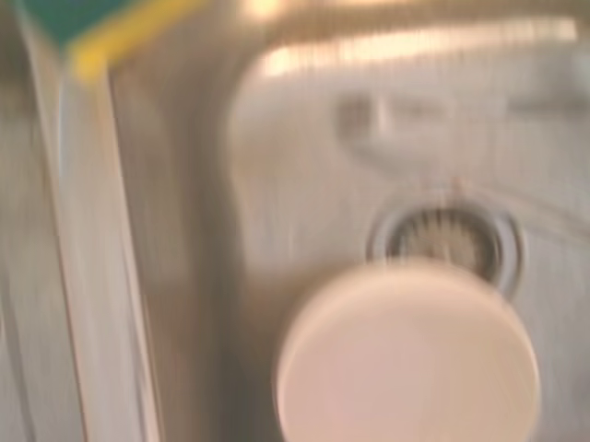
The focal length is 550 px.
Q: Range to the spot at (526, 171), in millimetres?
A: 401 mm.
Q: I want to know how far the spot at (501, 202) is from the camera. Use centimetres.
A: 40.1 cm.
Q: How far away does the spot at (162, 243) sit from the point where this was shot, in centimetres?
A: 38.5 cm.
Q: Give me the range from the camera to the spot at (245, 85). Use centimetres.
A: 38.6 cm.
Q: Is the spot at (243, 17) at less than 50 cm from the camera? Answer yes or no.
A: Yes.
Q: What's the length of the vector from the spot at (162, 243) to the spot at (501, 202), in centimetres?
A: 24.3 cm.
